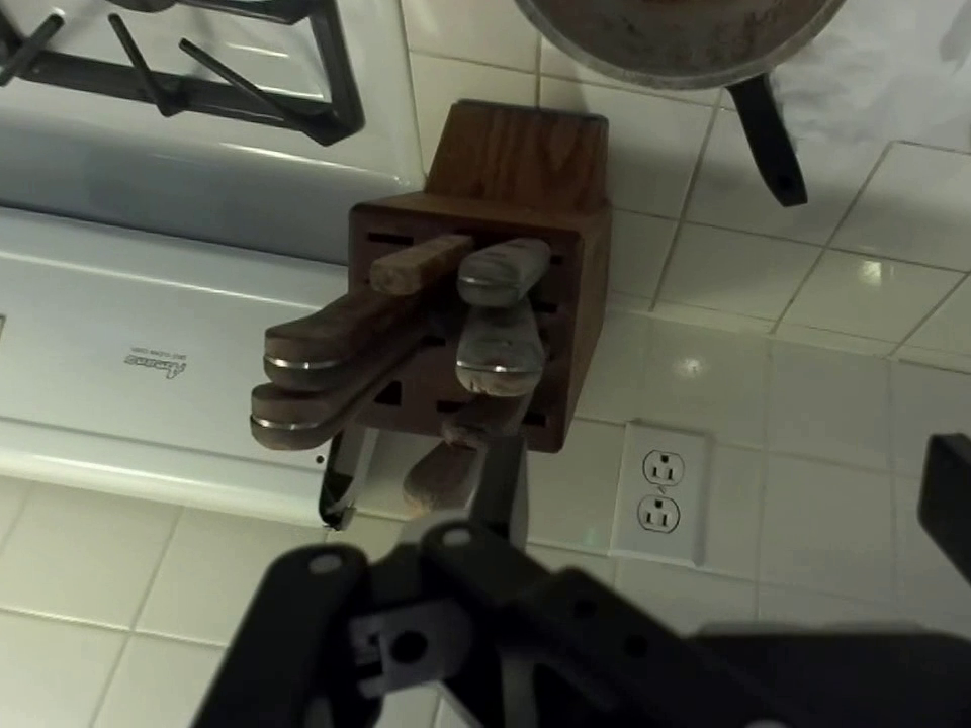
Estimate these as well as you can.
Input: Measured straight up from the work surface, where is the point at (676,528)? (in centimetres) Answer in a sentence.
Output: Its height is 19.1 cm.
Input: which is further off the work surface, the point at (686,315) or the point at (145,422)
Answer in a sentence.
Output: The point at (145,422) is higher.
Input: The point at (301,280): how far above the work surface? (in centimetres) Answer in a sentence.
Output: Its height is 11.0 cm.
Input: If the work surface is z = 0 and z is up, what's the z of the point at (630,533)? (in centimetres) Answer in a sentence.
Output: It's 20.1 cm up.
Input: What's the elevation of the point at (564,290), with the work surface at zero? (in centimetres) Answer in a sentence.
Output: Its height is 16.7 cm.
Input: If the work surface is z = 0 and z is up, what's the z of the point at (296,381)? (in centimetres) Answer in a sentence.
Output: It's 26.7 cm up.
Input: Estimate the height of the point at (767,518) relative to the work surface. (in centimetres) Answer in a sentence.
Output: Its height is 16.9 cm.
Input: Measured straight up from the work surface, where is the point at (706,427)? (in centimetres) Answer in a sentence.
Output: Its height is 10.0 cm.
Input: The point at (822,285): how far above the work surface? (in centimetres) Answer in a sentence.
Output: Its height is 0.0 cm.
